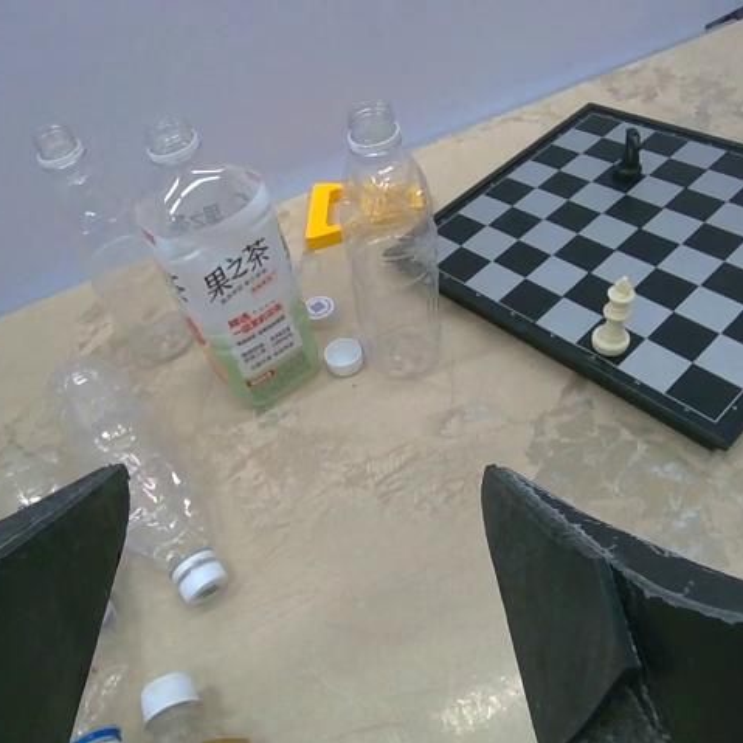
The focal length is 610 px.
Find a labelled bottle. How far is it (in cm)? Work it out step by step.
Location: (132, 287)
Edge pixels: (49, 124), (168, 359)
Span in the image = √((168 - 49)² + (359 - 124)²) = 263 px
True span ≈ 21.3 cm
Distance = focal length · true span / span in the image = 610 · 21.3 / 263 = 49.4 cm
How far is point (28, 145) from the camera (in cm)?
57.5
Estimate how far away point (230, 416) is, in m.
0.493
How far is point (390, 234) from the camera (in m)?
0.385
